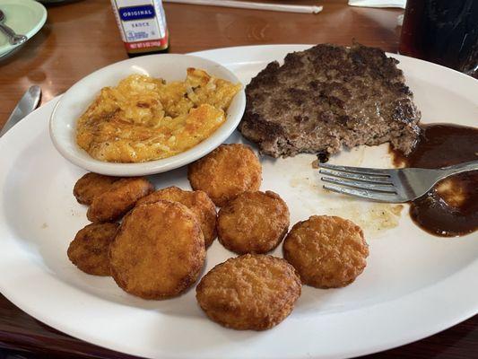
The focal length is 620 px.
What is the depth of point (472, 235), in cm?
35.1
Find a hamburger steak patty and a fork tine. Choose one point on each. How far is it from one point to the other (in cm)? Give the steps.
Hamburger steak patty: pixel (329, 103), depth ≈ 41.1 cm
Fork tine: pixel (366, 194), depth ≈ 37.6 cm
Difference across the image ≈ 6.2 cm
Depth difference = 41.1 - 37.6 = 3.5 cm
Straight-line distance = √(difference across the image² + depth difference²) = √(6.2² + 3.5²) = 7.1 cm
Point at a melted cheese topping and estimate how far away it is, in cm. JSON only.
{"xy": [153, 117], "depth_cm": 40.3}
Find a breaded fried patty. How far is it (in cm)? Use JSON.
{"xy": [249, 292], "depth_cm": 31.3}
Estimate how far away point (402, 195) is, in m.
0.375
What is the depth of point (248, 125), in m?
0.406
